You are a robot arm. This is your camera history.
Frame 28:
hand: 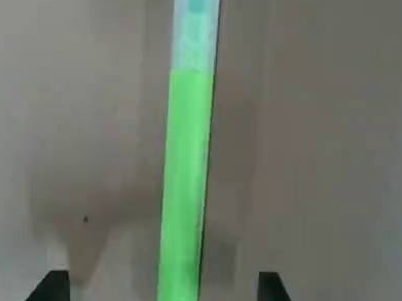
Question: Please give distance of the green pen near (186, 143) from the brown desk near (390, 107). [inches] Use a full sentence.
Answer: The estimated distance from the brown desk near (390, 107) to the green pen near (186, 143) is 3.0 in.

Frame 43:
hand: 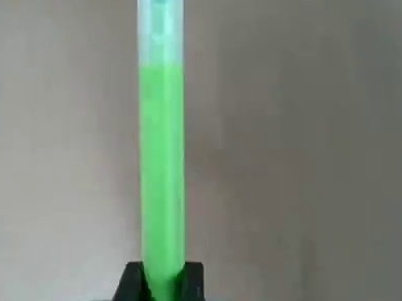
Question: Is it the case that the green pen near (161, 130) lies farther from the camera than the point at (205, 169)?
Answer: No

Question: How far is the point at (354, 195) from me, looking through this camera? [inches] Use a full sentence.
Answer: The camera depth at the point at (354, 195) is 14.3 in.

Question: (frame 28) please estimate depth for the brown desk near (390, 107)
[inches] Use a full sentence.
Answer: The depth of the brown desk near (390, 107) is 5.8 in.

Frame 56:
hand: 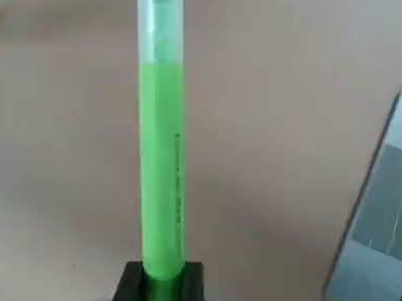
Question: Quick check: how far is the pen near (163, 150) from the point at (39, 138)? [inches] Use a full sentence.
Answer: A string stretched from the pen near (163, 150) to the point at (39, 138) would measure 17.7 in.

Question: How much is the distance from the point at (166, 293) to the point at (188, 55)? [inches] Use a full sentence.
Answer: A string stretched from the point at (166, 293) to the point at (188, 55) would measure 17.7 in.

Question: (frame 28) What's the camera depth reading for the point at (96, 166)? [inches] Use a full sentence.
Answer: The distance between the lens and the point at (96, 166) is 5.8 in.

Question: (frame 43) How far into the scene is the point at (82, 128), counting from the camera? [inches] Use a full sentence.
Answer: The point at (82, 128) lies at roughly 14.0 in from the camera.

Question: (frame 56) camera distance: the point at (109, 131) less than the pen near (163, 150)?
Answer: No

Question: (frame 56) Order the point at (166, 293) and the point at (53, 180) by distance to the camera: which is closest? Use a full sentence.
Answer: Of the point at (166, 293) and the point at (53, 180), nearest the camera position is the point at (166, 293).

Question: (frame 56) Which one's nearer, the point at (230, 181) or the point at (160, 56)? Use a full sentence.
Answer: The point at (230, 181) and the point at (160, 56) differ in depth, and the closer of them is the point at (160, 56).

